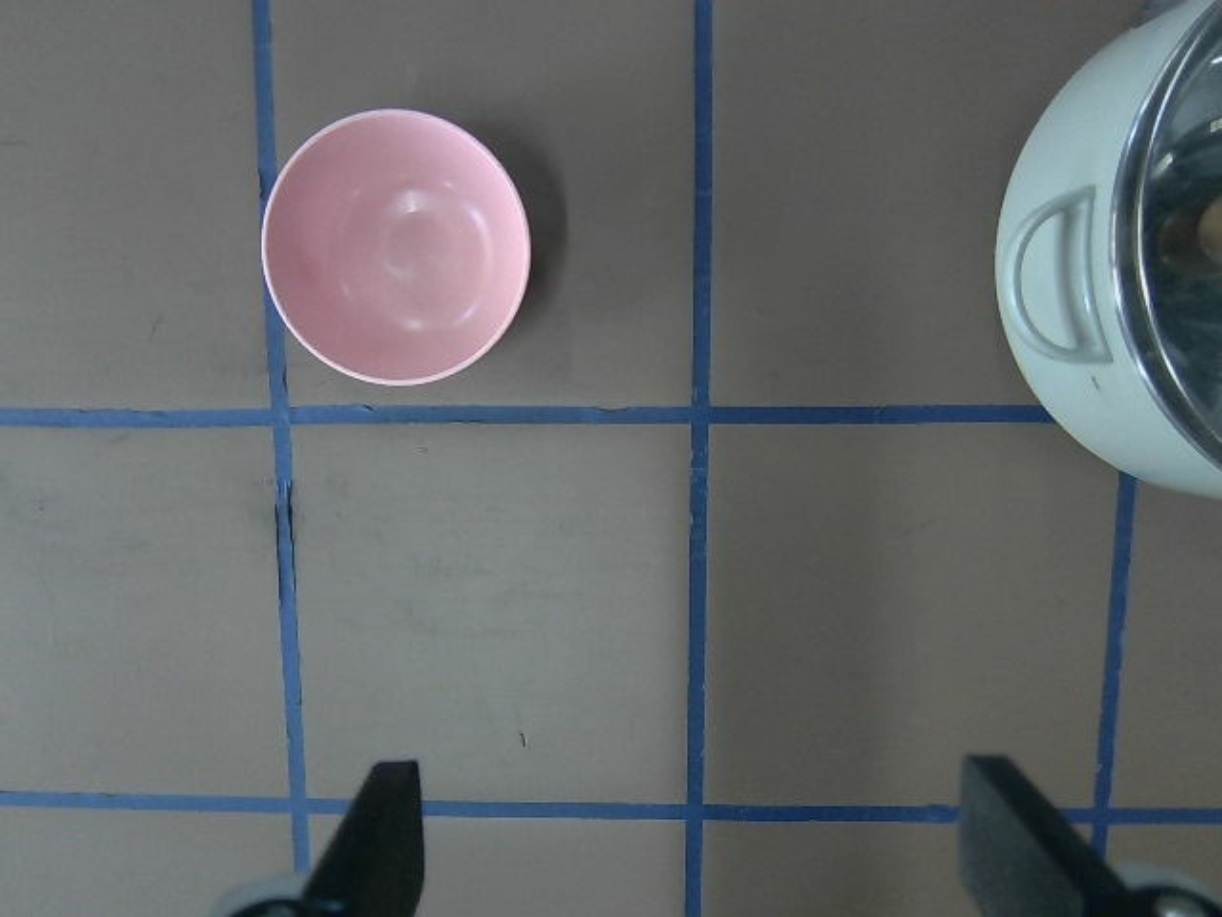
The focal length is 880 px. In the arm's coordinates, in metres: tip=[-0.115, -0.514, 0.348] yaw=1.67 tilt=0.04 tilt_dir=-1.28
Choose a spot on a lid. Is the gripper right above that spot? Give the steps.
Lid: at (1186, 142)
Going straight down, the gripper lands at: (663, 493)
Gap right in the picture: about 0.252 m
Gap up in the picture: about 0.177 m
Picture right, in the arm's axes = (cos(yaw), sin(yaw)) = (cos(1.67), sin(1.67)) = (-0.099, 0.995)
Picture up, in the arm's axes = (-sin(yaw), cos(yaw)) = (-0.995, -0.099)
Move = gap right * picture right + gap up * picture up = 0.252 * (-0.099, 0.995) + 0.177 * (-0.995, -0.099) = (-0.201, 0.233) m
Target = tip + move = (-0.115, -0.514) + (-0.201, 0.233) = (-0.316, -0.281) m
Distance to move = sqrt((-0.201)^2 + 0.233^2) = 0.308 m
Lined up (within 0.02 m)? 0.308 >= 0.02, so no
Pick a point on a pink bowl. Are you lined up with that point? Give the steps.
Pink bowl: at (396, 237)
Going straight down, the gripper lands at: (663, 493)
Gap right in the picture: about -0.144 m
Gap up in the picture: about 0.144 m
Picture right, in the arm's axes = (cos(yaw), sin(yaw)) = (cos(1.67), sin(1.67)) = (-0.099, 0.995)
Picture up, in the arm's axes = (-sin(yaw), cos(yaw)) = (-0.995, -0.099)
Move = gap right * picture right + gap up * picture up = -0.144 * (-0.099, 0.995) + 0.144 * (-0.995, -0.099) = (-0.129, -0.158) m
Target = tip + move = (-0.115, -0.514) + (-0.129, -0.158) = (-0.244, -0.672) m
Distance to move = sqrt((-0.129)^2 + (-0.158)^2) = 0.204 m
Lined up (within 0.02 m)? 0.204 >= 0.02, so no
